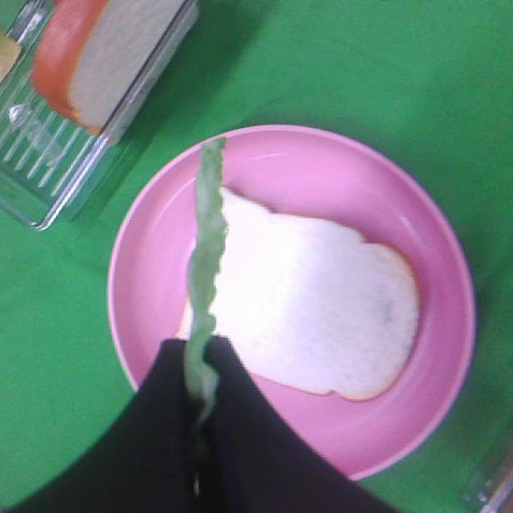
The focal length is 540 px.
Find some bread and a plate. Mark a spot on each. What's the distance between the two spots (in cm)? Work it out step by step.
Bread: at (314, 307), depth: about 30.4 cm
Plate: at (302, 171), depth: about 32.6 cm
Gap in the image plane: about 7.9 cm
Depth gap = 32.6 - 30.4 = 2.2 cm
Total distance = sqrt(gap in the image plane^2 + depth gap^2) = sqrt(7.9^2 + 2.2^2) = 8.2 cm
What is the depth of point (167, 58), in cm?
34.6
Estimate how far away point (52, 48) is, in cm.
23.5
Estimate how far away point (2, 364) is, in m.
0.38
